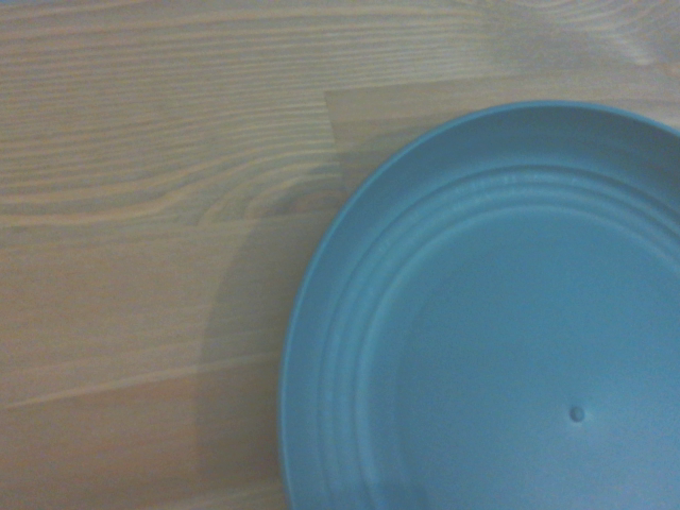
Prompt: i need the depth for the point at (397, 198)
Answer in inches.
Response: The point at (397, 198) sits about 8.2 inches away.

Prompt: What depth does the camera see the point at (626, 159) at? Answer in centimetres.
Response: The depth is 22.7 centimetres.

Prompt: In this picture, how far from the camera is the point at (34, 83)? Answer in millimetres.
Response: Maybe 217 millimetres.

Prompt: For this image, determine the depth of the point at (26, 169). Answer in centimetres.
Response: I'd say 20.7 centimetres.

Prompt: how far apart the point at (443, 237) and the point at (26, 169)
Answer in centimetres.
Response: About 13.6 centimetres apart.

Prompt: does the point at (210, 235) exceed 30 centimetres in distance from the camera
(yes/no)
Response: No

